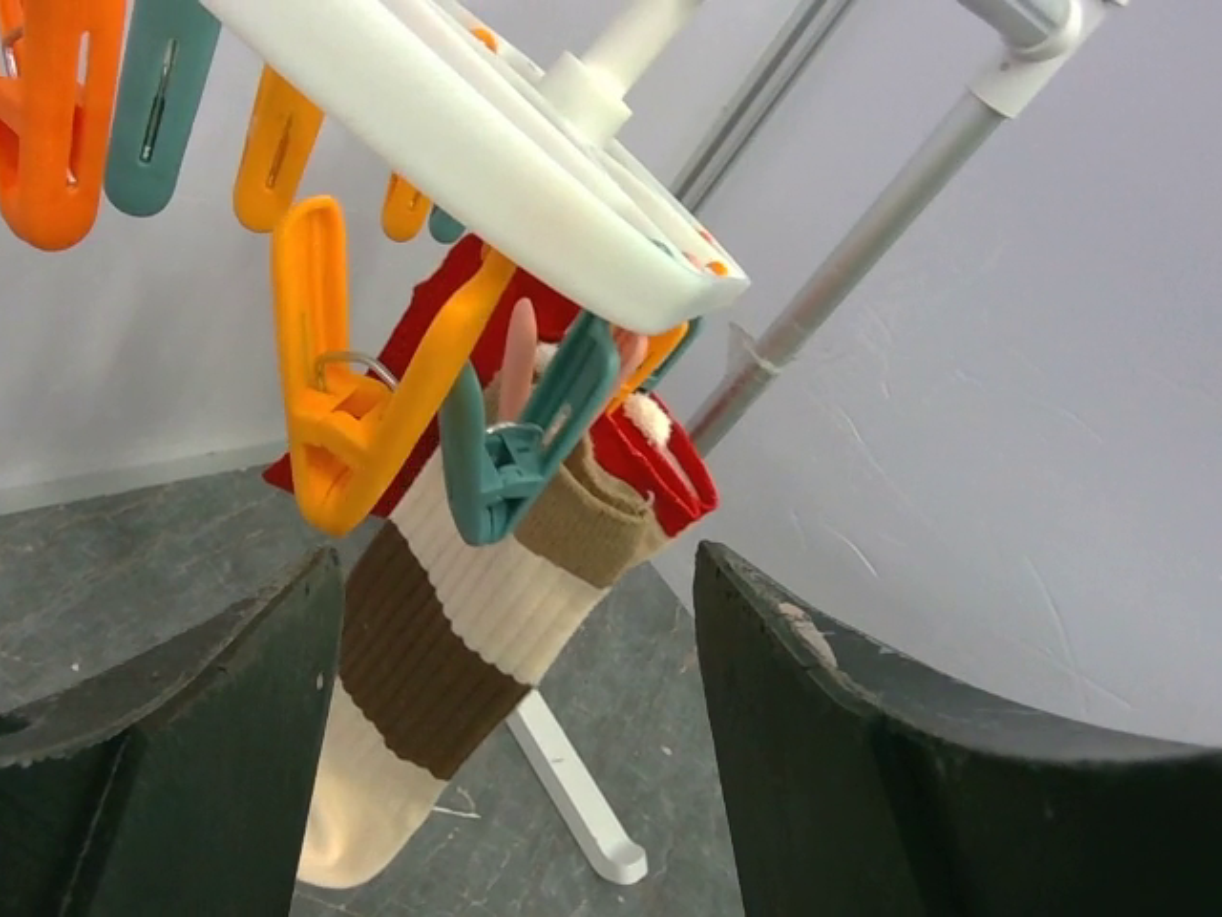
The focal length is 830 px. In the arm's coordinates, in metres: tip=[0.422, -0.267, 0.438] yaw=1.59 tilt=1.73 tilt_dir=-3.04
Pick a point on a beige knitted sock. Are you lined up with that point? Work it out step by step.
Beige knitted sock: pixel (464, 616)
Spot straight below the gripper: (516, 564)
Error right in the image ≈ 0.023 m (measured parallel to the ground, though from here the point appears left of the landing spot)
Error up in the image ≈ 0.055 m (measured parallel to the ground, though from here the point appears below the landing spot)
Image right, in the arm's axes = (cos(yaw), sin(yaw)) = (cos(1.59), sin(1.59)) = (-0.019, 1.000)
Image up, in the arm's axes = (-sin(yaw), cos(yaw)) = (-1.000, -0.019)
Move = error right * image right + error up * image up = 0.023 * (-0.019, 1.000) + 0.055 * (-1.000, -0.019) = (-0.055, 0.022) m
New position = tip + move = (0.422, -0.267) + (-0.055, 0.022) = (0.367, -0.245) m
Length of the move = sqrt((-0.055)^2 + 0.022^2) = 0.059 m
Lined up (within 0.02 m)? 0.059 >= 0.02, so no
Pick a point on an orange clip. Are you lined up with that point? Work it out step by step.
Orange clip: pixel (44, 109)
Spot straight below the gripper: (516, 564)
Error right in the image ≈ -0.100 m
Error up in the image ≈ 0.039 m
Image right, in the arm's axes = (cos(yaw), sin(yaw)) = (cos(1.59), sin(1.59)) = (-0.019, 1.000)
Image up, in the arm's axes = (-sin(yaw), cos(yaw)) = (-1.000, -0.019)
Move = error right * image right + error up * image up = -0.100 * (-0.019, 1.000) + 0.039 * (-1.000, -0.019) = (-0.037, -0.101) m
New position = tip + move = (0.422, -0.267) + (-0.037, -0.101) = (0.385, -0.368) m
Length of the move = sqrt((-0.037)^2 + (-0.101)^2) = 0.108 m
Lined up (within 0.02 m)? 0.108 >= 0.02, so no
